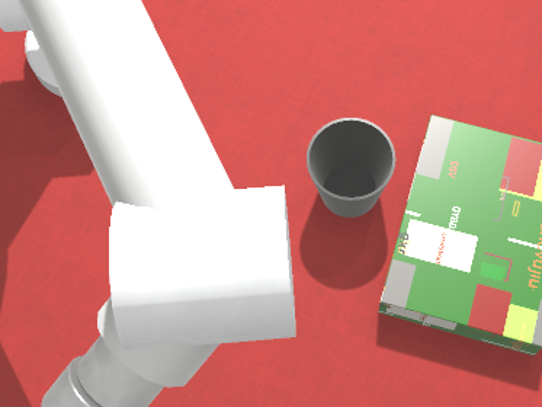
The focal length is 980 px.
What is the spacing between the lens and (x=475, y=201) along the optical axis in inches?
40.48

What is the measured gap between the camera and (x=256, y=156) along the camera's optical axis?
1.11 meters

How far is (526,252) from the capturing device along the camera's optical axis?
1.01m

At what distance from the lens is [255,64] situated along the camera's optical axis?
3.780ft

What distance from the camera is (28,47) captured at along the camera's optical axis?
113.8 cm

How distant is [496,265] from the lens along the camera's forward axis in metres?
1.00

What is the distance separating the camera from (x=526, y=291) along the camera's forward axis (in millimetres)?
992

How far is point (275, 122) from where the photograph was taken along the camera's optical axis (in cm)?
112.5

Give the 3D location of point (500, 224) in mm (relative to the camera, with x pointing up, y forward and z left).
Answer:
(-22, 1018, -241)

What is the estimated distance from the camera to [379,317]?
3.417 ft

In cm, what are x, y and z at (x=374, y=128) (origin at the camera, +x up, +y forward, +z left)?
(7.8, 101.6, -10.8)

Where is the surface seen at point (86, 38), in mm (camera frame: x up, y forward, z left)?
(108, 643, 120)
